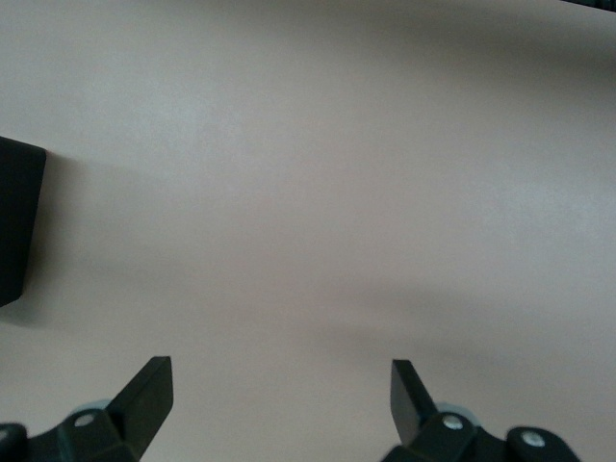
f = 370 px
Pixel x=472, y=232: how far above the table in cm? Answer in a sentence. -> Its height is 0.0 centimeters.
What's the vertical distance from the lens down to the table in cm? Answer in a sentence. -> The camera is at 51.0 centimeters.
